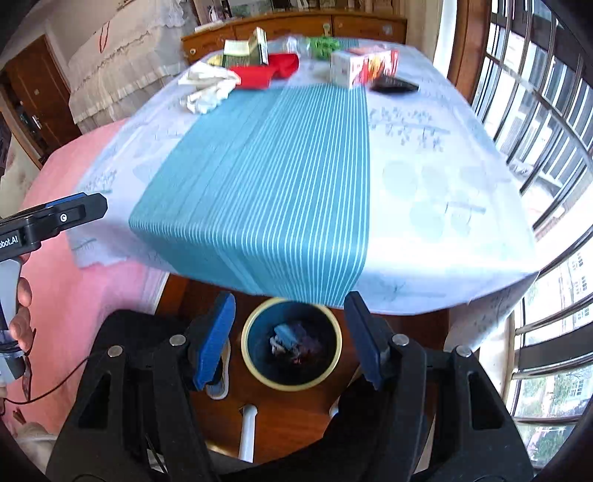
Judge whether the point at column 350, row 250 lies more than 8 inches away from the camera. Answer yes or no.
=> no
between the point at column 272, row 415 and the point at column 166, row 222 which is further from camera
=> the point at column 272, row 415
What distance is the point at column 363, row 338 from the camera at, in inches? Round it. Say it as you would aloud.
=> three inches
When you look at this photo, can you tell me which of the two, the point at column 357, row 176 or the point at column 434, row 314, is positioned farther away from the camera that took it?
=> the point at column 434, row 314
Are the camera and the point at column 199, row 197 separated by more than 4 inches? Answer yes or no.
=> yes
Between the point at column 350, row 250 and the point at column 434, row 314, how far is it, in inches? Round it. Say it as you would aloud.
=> thirty inches
